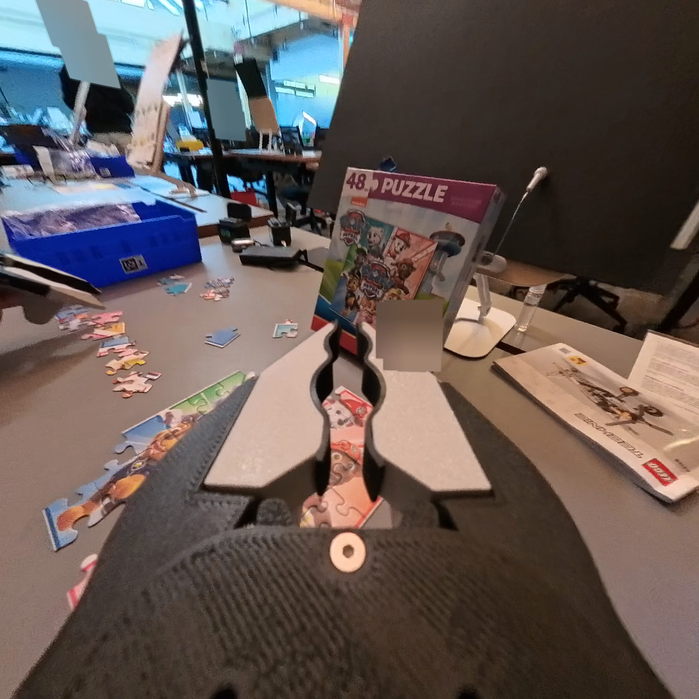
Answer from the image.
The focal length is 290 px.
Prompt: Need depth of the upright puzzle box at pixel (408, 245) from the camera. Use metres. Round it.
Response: 0.31 m.

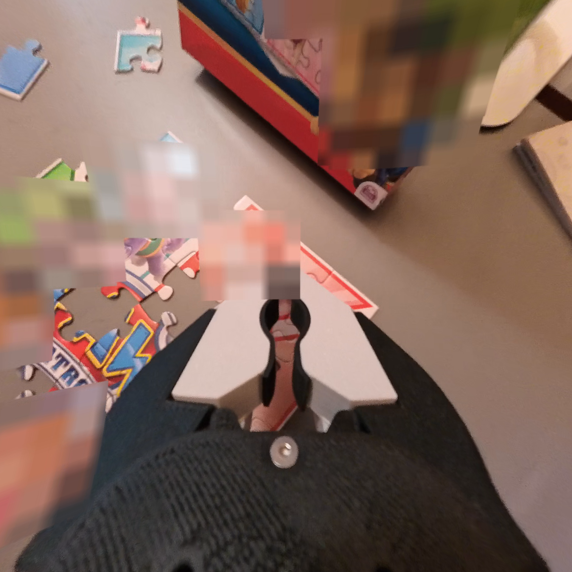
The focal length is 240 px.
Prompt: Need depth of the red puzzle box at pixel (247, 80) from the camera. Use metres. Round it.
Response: 0.15 m.

